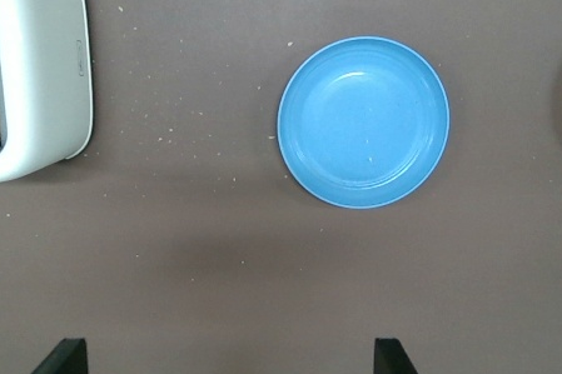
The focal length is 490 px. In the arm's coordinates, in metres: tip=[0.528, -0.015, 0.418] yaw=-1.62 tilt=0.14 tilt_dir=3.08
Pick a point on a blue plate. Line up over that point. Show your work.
Blue plate: pixel (362, 121)
Where the gripper would land: (255, 137)
Offset right in the picture ≈ 0.127 m
Offset up in the picture ≈ 0.016 m
Picture right, in the arm's axes = (cos(yaw), sin(yaw)) = (cos(-1.62), sin(-1.62)) = (-0.049, -0.999)
Picture up, in the arm's axes = (-sin(yaw), cos(yaw)) = (0.999, -0.049)
Move = offset right * picture right + offset up * picture up = 0.127 * (-0.049, -0.999) + 0.016 * (0.999, -0.049) = (0.010, -0.128) m
New position = tip + move = (0.528, -0.015) + (0.010, -0.128) = (0.538, -0.143) m
Distance to move = sqrt(0.010^2 + (-0.128)^2) = 0.128 m
Lined up already (within 0.02 m)? 0.128 >= 0.02, so no
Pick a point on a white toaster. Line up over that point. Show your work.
White toaster: pixel (40, 35)
Where the gripper would land: (255, 137)
Offset right in the picture ≈ -0.184 m
Offset up in the picture ≈ 0.118 m
Picture right, in the arm's axes = (cos(yaw), sin(yaw)) = (cos(-1.62), sin(-1.62)) = (-0.049, -0.999)
Picture up, in the arm's axes = (-sin(yaw), cos(yaw)) = (0.999, -0.049)
Move = offset right * picture right + offset up * picture up = -0.184 * (-0.049, -0.999) + 0.118 * (0.999, -0.049) = (0.127, 0.178) m
New position = tip + move = (0.528, -0.015) + (0.127, 0.178) = (0.655, 0.163) m
Distance to move = sqrt(0.127^2 + 0.178^2) = 0.219 m
Lined up already (within 0.02 m)? 0.219 >= 0.02, so no
